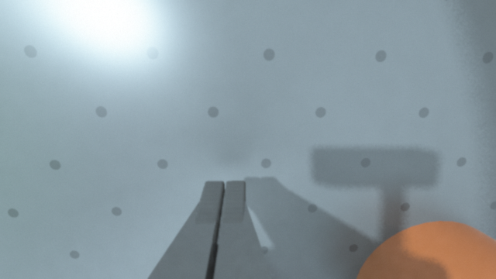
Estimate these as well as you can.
Q1. Does the surface at (34,232) appear on the right-hand side relative to the gripper?
(1) No
(2) Yes
A1. (1)

Q2. Is the arm lined up on the surface at (309,76), give or take 3 cm?
(1) Yes
(2) No
A2. (2)

Q3. Is the fingertip distance to the surface at (295,243) shorter than 4 cm?
(1) No
(2) Yes
A3. (1)

Q4. how far is the surface at (34,232) off the gripper line vertically in the hand cam
(1) up 4.4 cm
(2) down 4.4 cm
A4. (2)

